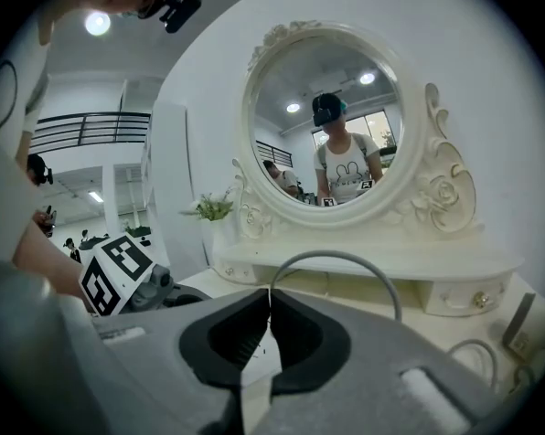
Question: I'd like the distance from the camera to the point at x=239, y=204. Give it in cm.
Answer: 52.1 centimeters

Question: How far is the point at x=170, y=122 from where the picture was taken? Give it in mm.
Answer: 744 millimeters

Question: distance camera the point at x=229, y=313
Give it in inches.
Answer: 2.4 inches

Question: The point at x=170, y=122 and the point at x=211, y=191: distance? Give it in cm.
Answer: 69.1 centimeters

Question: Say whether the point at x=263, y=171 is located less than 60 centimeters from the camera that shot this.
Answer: yes

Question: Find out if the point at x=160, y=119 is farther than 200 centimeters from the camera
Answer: no

